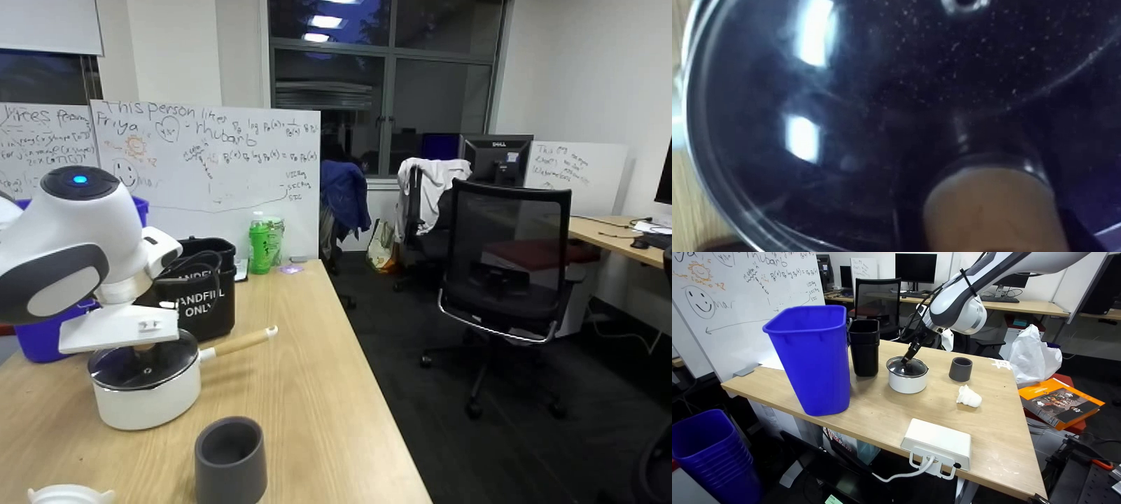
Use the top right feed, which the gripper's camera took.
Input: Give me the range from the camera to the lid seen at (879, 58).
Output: 15.5 centimetres
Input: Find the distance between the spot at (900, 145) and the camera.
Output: 17.2 centimetres
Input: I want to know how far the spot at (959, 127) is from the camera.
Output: 16.8 centimetres
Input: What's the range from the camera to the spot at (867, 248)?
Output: 19.3 centimetres
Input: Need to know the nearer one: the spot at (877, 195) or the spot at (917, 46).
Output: the spot at (917, 46)
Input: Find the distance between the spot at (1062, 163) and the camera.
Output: 17.6 centimetres
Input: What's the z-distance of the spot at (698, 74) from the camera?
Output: 15.1 centimetres
